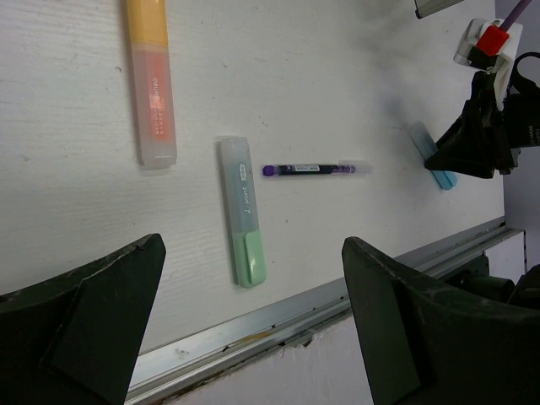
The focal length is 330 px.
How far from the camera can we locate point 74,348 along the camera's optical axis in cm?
8.2

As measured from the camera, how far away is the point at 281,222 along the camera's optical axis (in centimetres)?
29.5

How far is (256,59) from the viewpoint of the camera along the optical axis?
27.7 centimetres

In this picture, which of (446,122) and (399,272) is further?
(446,122)

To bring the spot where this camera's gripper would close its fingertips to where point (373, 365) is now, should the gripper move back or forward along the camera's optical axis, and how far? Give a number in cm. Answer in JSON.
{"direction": "back", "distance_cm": 4.1}

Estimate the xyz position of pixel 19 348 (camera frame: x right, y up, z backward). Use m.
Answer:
(-0.048, -0.028, -0.064)

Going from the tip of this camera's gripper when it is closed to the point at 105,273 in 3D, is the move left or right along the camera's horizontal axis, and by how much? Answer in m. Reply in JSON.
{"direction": "left", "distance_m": 0.042}

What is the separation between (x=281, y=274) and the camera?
0.295 m

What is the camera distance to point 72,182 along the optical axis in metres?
0.198

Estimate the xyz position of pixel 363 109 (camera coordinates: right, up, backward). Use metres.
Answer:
(0.109, 0.106, -0.363)

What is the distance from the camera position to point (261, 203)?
0.282 m

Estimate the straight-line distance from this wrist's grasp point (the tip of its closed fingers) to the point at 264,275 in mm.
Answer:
124

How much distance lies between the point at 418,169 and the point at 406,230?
0.085 metres

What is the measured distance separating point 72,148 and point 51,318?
15.3cm

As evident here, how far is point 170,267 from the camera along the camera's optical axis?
0.234 meters

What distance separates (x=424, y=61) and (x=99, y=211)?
0.443 meters

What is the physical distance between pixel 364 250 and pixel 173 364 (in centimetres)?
18.9

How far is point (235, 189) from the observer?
25.4 cm

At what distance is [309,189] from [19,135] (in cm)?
22.4

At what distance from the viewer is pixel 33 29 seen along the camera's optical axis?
0.608ft

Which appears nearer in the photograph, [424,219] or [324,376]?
[324,376]

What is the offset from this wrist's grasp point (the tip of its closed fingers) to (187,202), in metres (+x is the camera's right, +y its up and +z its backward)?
(-0.050, 0.019, -0.092)

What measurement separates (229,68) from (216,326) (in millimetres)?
204

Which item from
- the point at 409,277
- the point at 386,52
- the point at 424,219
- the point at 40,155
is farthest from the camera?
the point at 424,219

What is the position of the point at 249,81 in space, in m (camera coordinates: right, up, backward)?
(-0.012, 0.103, -0.273)

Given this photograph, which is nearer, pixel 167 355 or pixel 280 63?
pixel 167 355

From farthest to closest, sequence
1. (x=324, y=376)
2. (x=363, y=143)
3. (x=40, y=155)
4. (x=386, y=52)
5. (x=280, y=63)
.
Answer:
(x=386, y=52) → (x=363, y=143) → (x=324, y=376) → (x=280, y=63) → (x=40, y=155)
